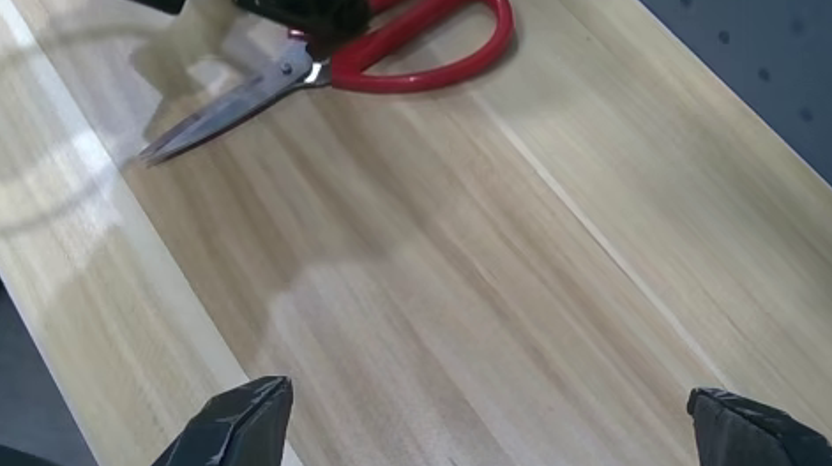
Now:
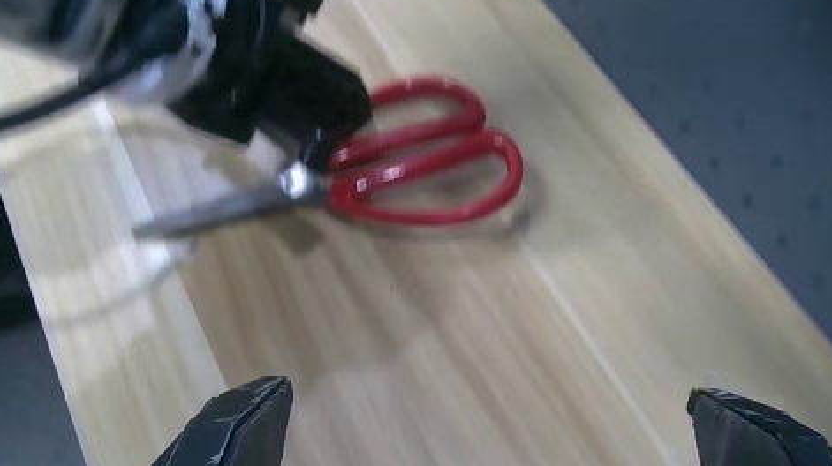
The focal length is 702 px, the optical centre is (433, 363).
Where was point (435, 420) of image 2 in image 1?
[421, 305]
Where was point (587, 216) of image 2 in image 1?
[556, 74]
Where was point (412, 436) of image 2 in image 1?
[399, 324]
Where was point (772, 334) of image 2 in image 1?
[764, 174]
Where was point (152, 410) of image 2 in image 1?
[122, 330]
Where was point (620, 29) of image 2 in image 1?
out of view
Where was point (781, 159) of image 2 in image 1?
out of view
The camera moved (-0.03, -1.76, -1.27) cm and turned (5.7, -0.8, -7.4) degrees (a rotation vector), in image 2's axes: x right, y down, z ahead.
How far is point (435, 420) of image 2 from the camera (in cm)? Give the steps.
Match in image 1: (421, 305)
Lens distortion: small
Without the rotation = (421, 305) rotated by (-5.7, 0.8, 7.4) degrees = (434, 374)
Parallax in y = 374 - 420 = -46 px
Pixels from centre = 374 - 363 = 11 px
Depth = (focal length × move down - pixels from centre × move ahead) / parallax = (702 × (-1.76) - 11 × (-1.27)) / (-46) = (-1235.52 - (-13.97)) / (-46) = -1221.55 / (-46) = 26.6 cm
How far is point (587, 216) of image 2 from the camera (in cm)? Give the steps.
Match in image 1: (556, 74)
Lens distortion: small
Without the rotation = (556, 74) rotated by (-5.7, 0.8, 7.4) degrees = (593, 170)
Parallax in y = 170 - 216 = -46 px
Pixels from centre = 170 - 363 = -193 px
Depth = (focal length × move down - pixels from centre × move ahead) / parallax = (702 × (-1.76) - (-193) × (-1.27)) / (-46) = (-1235.52 - 245.11) / (-46) = -1480.63 / (-46) = 32.2 cm
